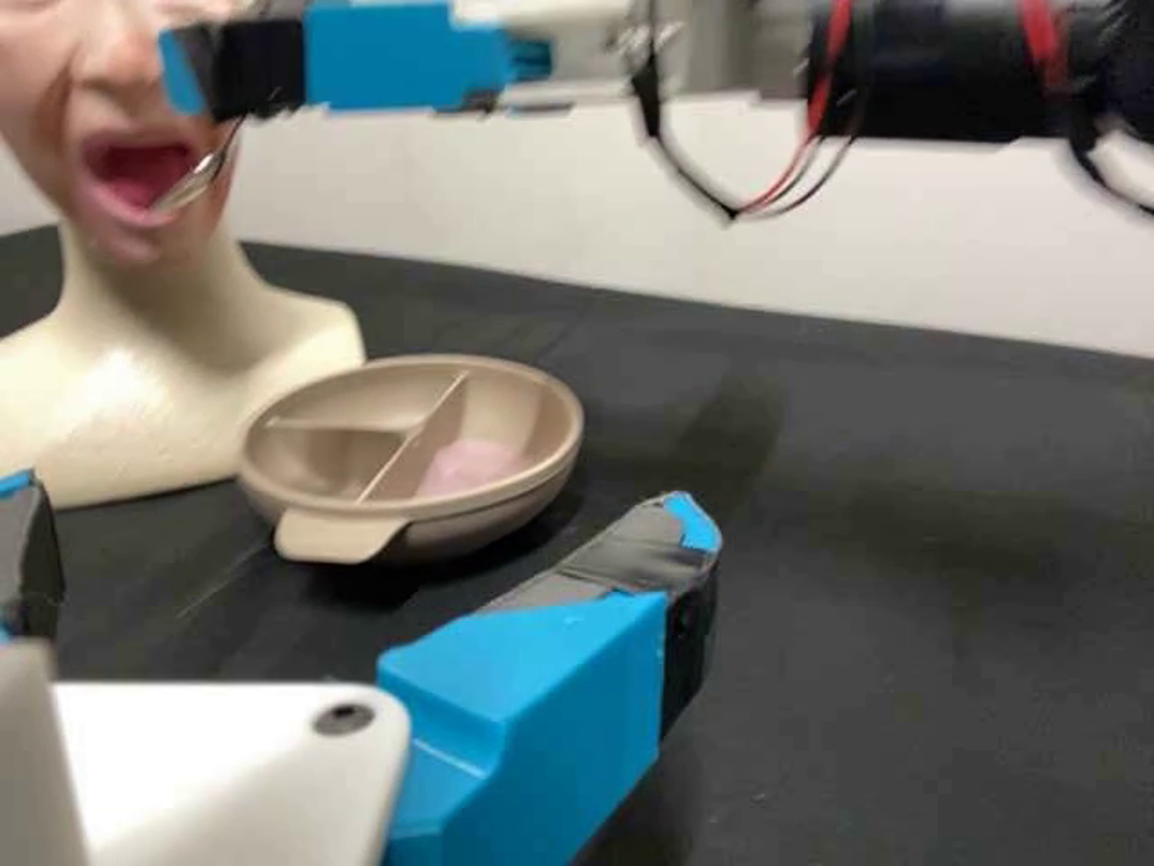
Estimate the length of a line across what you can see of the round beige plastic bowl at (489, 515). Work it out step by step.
Actual size ≈ 16.2 cm
Edges: (240, 460), (576, 460)
Apparent size = 576 - 240 = 336 px
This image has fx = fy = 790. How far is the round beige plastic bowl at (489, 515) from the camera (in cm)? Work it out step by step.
Depth = focal length × actual size / apparent size = 790 × 16.2 / 336 = 38.1 cm
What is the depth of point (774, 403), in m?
0.52
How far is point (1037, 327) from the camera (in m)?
0.60
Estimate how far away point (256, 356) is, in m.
0.47
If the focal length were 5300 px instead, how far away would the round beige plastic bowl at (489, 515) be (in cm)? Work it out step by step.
Depth = focal length × actual size / apparent size = 5300 × 16.2 / 336 = 255.5 cm
